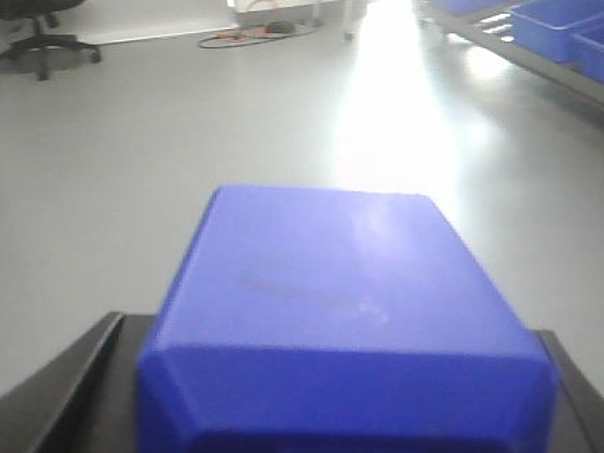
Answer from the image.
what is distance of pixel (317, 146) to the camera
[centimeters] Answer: 276.7 centimeters
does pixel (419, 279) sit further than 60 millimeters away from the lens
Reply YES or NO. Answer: YES
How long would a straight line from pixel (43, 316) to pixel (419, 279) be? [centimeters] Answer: 192.8 centimeters
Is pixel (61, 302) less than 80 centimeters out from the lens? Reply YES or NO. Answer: NO
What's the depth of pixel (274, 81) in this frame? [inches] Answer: 139.7 inches
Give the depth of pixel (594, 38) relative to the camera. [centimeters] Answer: 251.6 centimeters
